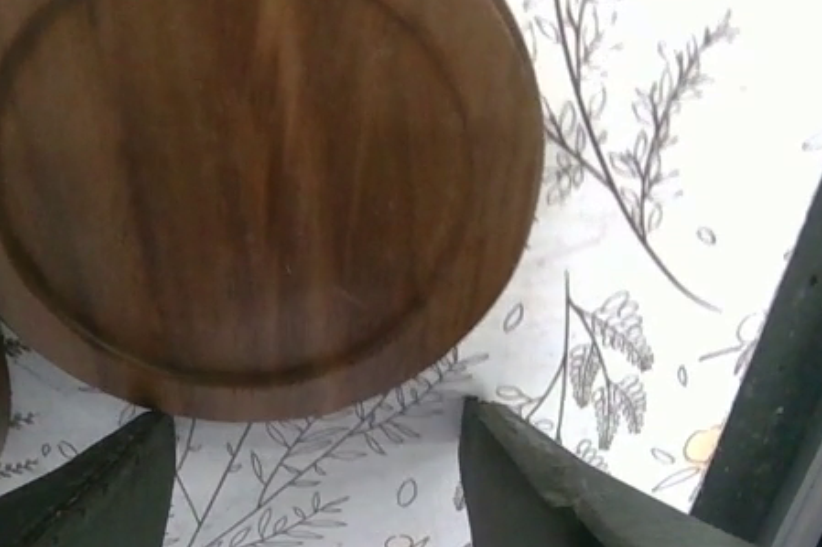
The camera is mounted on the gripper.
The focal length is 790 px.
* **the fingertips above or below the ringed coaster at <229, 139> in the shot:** Below
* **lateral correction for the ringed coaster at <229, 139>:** Left
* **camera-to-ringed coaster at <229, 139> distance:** 4 inches
